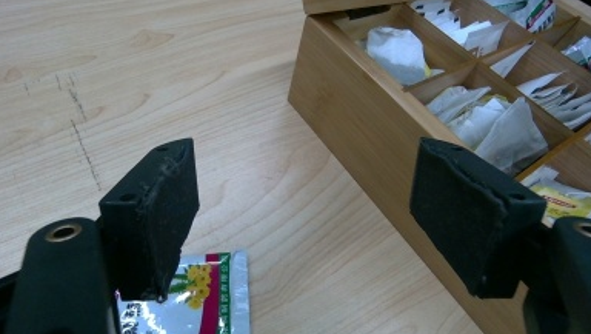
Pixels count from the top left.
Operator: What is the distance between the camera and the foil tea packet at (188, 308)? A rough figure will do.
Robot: The foil tea packet at (188, 308) sits 16 centimeters from the camera.
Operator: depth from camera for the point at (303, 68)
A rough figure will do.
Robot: Measured from the camera, the point at (303, 68) is 23 centimeters away.
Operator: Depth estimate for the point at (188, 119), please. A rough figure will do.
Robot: From where the picture was taken, the point at (188, 119) is about 24 centimeters away.
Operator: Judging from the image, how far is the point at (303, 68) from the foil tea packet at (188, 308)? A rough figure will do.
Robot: The distance from the point at (303, 68) to the foil tea packet at (188, 308) is 17 centimeters.
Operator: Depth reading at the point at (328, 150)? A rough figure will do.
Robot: In this image, the depth of the point at (328, 150) is roughly 24 centimeters.
